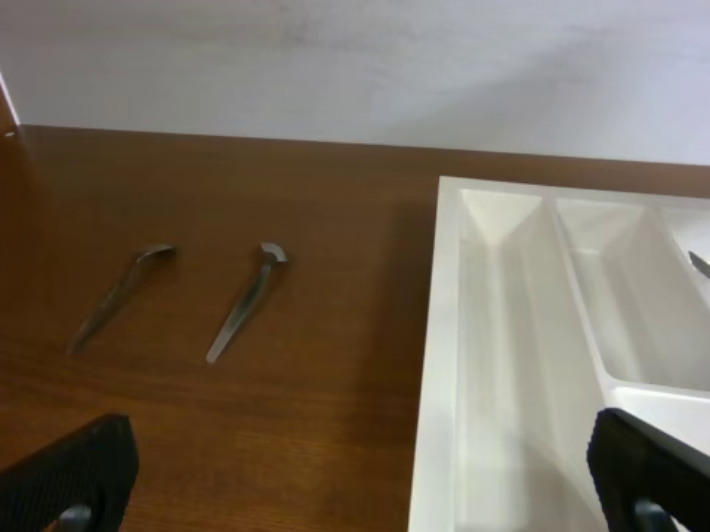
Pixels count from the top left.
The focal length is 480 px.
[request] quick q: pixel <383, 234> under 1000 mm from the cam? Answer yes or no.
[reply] yes
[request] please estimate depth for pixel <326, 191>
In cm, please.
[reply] ~51.2 cm
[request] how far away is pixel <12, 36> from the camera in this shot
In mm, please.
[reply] ~601 mm
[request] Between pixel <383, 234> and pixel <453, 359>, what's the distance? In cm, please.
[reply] ~21.1 cm
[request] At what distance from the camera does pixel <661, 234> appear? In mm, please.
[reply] ~355 mm
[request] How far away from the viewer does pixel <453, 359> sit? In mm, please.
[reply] ~252 mm
